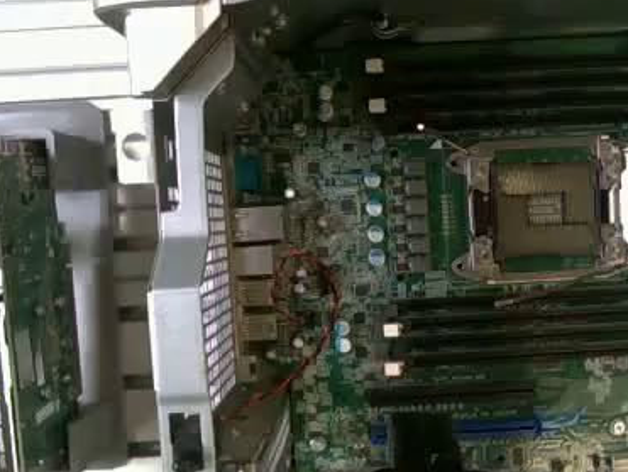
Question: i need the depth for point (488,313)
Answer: 35.3 centimetres or so.

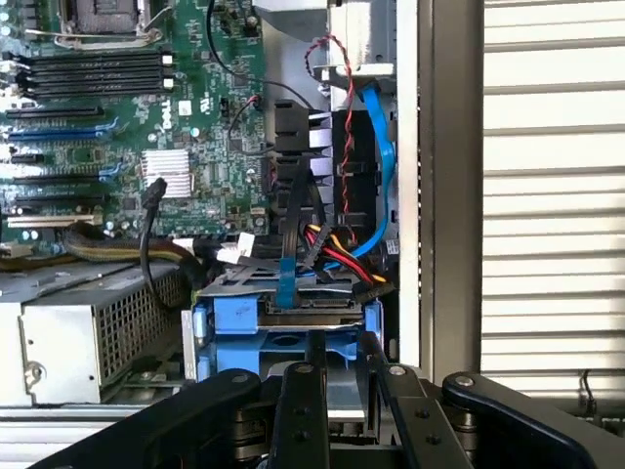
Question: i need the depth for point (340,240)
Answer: 28.4 centimetres or so.

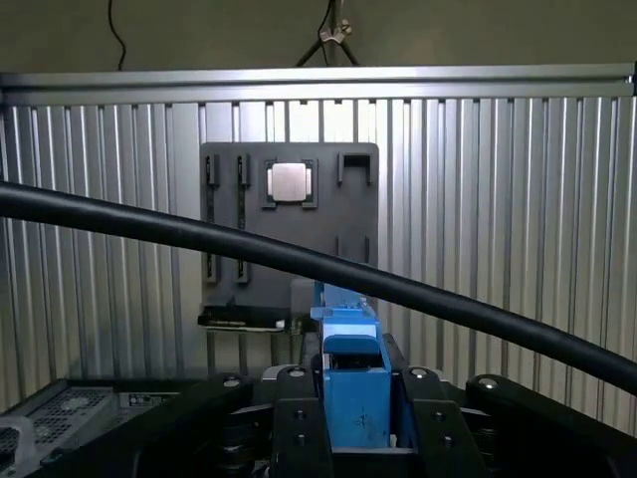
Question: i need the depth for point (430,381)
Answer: 10.9 centimetres or so.

